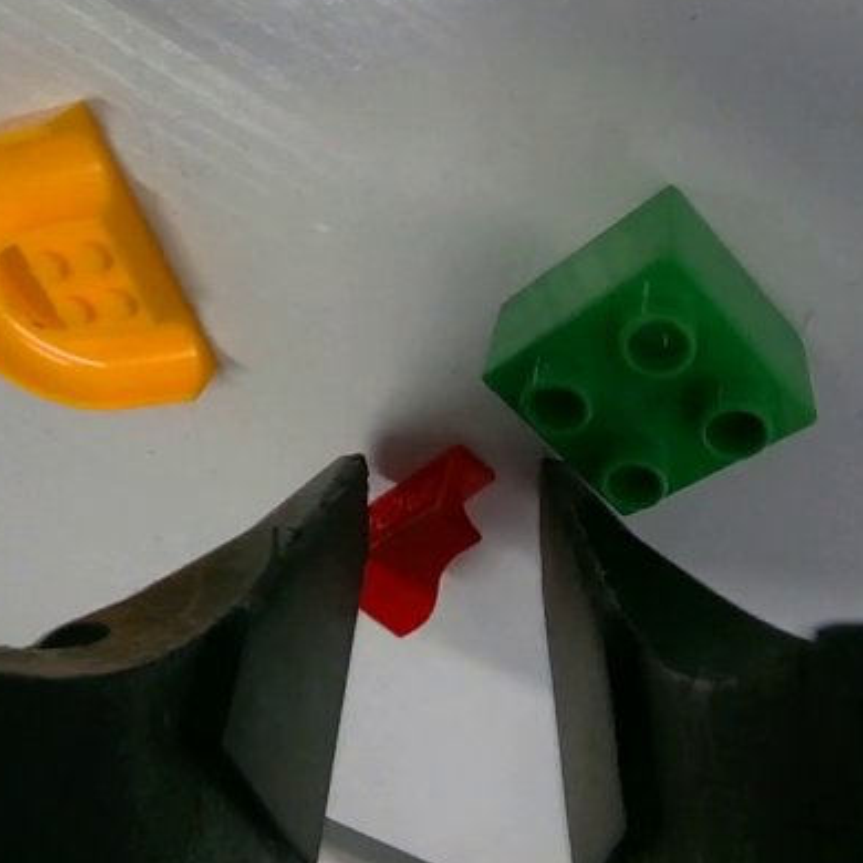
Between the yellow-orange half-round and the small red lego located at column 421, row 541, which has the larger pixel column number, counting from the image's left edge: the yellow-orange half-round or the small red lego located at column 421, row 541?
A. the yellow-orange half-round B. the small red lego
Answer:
B. the small red lego
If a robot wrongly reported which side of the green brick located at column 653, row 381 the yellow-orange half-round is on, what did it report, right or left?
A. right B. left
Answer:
A. right
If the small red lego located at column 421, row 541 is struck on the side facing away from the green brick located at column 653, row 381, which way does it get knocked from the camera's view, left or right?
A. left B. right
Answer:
B. right
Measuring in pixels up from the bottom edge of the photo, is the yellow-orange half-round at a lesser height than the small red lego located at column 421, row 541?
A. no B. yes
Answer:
A. no
